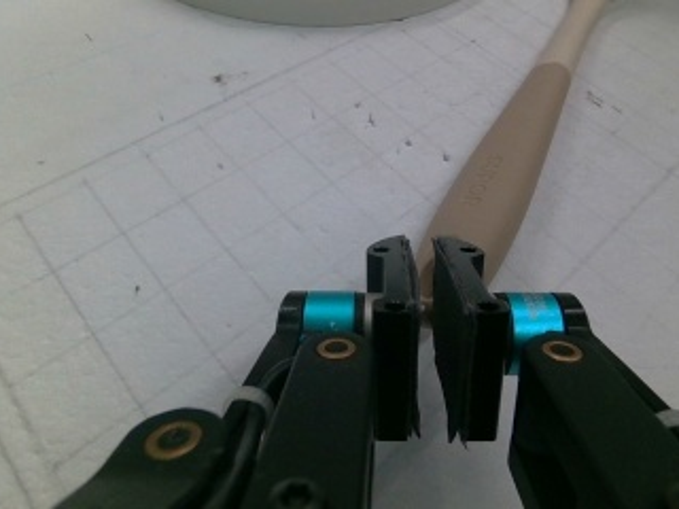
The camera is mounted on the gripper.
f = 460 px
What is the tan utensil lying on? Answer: A white surface with grid lines
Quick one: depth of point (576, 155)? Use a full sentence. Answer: Seen from the camera, point (576, 155) lies at a depth of 6.2 inches.
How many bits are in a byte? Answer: Eight
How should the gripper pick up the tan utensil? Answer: Close the jaws gently across the narrow width of its handle, then lift slowly.
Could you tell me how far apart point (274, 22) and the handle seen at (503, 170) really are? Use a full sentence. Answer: A straight line from point (274, 22) to the handle seen at (503, 170) would be 4.7 inches long.
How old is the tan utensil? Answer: Can't tell from the photo
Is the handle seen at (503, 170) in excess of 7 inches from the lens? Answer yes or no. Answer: No.
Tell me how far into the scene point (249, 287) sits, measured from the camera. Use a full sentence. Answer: The range from the camera to point (249, 287) is 5.1 inches.
